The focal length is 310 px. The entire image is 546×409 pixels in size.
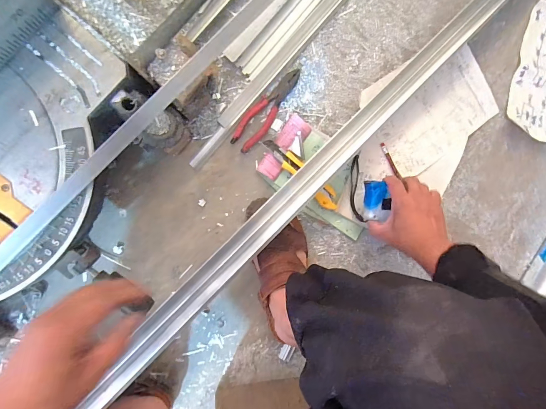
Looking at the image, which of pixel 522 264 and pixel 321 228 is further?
pixel 522 264

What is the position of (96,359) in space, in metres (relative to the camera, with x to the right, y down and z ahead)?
(-0.146, 0.128, 0.259)

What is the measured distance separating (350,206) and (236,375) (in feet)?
1.242

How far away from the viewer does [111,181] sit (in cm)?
52.8

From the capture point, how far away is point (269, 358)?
0.589 m

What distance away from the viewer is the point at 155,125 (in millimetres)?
466

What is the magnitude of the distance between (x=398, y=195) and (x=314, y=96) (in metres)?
0.237

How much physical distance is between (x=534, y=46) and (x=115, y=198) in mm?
871

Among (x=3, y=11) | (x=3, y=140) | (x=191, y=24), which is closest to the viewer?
(x=3, y=11)

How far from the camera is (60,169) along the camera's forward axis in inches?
15.48

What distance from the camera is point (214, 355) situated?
573 mm

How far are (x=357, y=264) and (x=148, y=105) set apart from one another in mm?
459

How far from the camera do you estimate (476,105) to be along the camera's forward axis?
62.6 cm

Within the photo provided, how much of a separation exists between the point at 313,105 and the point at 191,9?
0.836ft

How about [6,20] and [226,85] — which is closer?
[6,20]

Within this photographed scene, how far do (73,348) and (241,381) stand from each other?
1.344 ft

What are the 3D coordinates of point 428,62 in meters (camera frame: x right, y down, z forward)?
(0.261, -0.239, 0.526)

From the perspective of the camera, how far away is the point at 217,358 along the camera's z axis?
57.5cm

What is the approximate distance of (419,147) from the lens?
0.594 metres

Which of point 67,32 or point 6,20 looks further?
point 67,32

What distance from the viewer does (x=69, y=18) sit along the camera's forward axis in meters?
0.390

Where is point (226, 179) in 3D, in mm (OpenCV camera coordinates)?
(-85, -46, 567)

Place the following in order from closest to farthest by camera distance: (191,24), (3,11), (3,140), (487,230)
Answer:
1. (3,11)
2. (3,140)
3. (191,24)
4. (487,230)
